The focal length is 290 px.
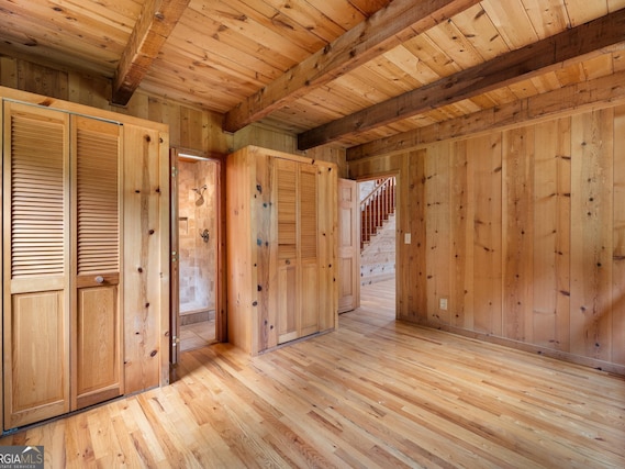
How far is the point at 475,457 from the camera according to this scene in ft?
5.27

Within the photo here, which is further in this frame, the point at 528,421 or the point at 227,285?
the point at 227,285

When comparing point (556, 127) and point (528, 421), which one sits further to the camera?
point (556, 127)

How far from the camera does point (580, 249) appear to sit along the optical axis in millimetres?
2671

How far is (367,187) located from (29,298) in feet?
25.0

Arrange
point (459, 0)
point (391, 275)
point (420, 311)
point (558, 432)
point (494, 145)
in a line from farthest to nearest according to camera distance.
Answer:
point (391, 275)
point (420, 311)
point (494, 145)
point (558, 432)
point (459, 0)

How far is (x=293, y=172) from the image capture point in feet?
10.8

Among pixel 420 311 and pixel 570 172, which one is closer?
pixel 570 172

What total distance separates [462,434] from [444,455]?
257 mm

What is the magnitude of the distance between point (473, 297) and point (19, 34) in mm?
4699

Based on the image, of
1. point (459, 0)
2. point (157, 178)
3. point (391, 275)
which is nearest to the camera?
point (459, 0)

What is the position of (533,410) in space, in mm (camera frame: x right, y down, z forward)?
(1600, 1269, 2012)

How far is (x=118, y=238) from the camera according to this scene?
2.24m

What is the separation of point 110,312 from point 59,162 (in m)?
1.10

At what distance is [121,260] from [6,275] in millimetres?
590

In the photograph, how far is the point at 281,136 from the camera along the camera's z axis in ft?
13.1

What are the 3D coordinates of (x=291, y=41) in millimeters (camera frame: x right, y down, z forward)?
(-144, -1396, 2088)

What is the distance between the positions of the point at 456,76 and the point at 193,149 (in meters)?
2.69

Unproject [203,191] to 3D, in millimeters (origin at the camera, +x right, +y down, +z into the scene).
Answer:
(-1734, -692, 4722)

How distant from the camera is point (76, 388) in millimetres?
2091

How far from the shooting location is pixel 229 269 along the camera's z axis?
3.38 metres

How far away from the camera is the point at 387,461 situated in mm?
1600

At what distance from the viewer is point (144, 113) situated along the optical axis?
2.89 m
